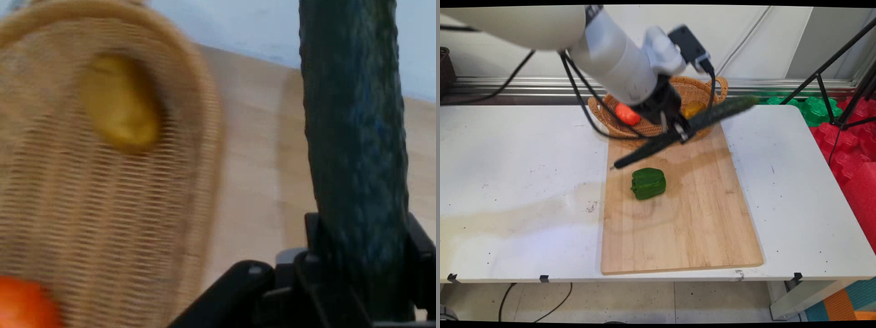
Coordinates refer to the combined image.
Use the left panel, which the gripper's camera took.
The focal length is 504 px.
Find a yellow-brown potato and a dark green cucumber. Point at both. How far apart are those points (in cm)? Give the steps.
Yellow-brown potato: at (122, 110), depth ≈ 40.4 cm
Dark green cucumber: at (356, 146), depth ≈ 14.4 cm
Gap across the image ≈ 14.5 cm
Depth gap = 40.4 − 14.4 = 26.0 cm
Total distance = √(gap across the image² + depth gap²) = √(14.5² + 26.0²) = 29.8 cm
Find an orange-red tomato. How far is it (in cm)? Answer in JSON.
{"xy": [25, 317], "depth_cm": 37.9}
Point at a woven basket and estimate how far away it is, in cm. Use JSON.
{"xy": [180, 229], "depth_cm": 41.7}
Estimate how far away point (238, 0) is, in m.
0.50
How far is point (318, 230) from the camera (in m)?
0.15
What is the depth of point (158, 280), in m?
0.41
